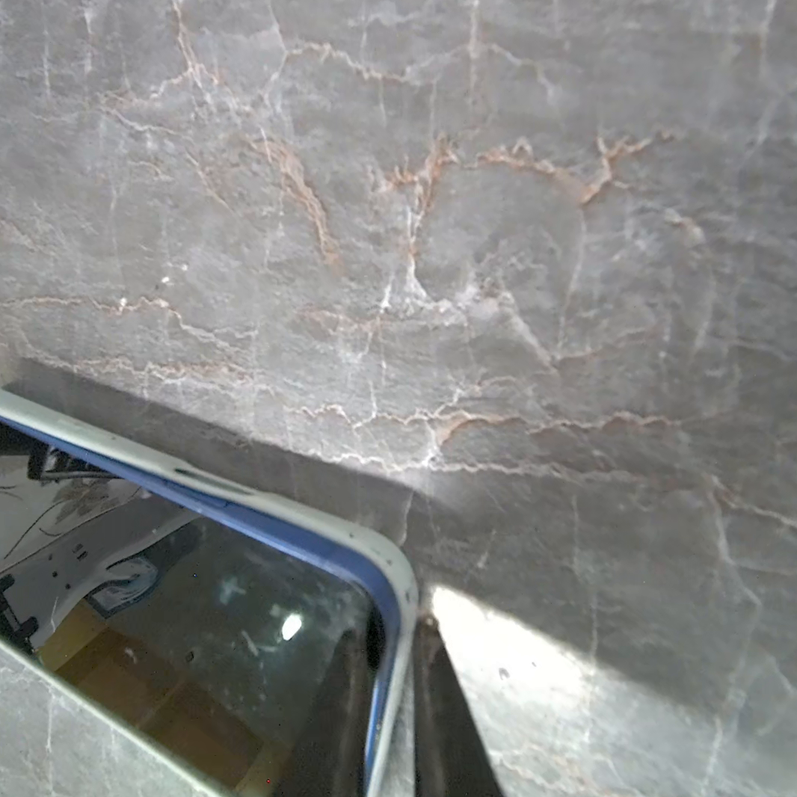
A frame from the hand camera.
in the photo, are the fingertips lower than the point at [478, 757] No.
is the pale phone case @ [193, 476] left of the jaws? yes
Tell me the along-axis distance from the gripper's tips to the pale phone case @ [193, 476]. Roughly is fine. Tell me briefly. Estimated 0.04 meters.
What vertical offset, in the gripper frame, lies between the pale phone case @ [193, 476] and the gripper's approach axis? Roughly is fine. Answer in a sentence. Nudge it 0.01 meters up.
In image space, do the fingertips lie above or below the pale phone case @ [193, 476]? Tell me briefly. In the photo, the fingertips are below the pale phone case @ [193, 476].
